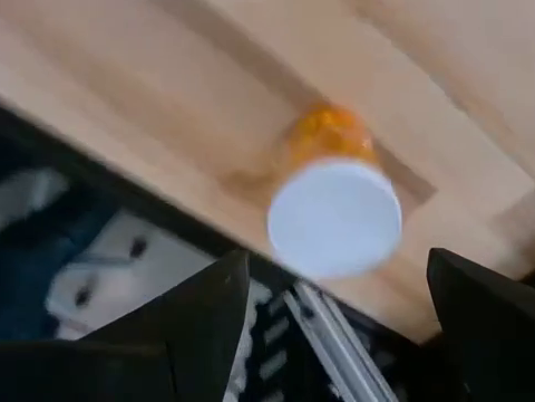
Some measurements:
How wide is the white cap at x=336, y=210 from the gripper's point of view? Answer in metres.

approx. 0.044 m

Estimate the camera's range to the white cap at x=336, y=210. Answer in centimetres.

approx. 11.8 cm

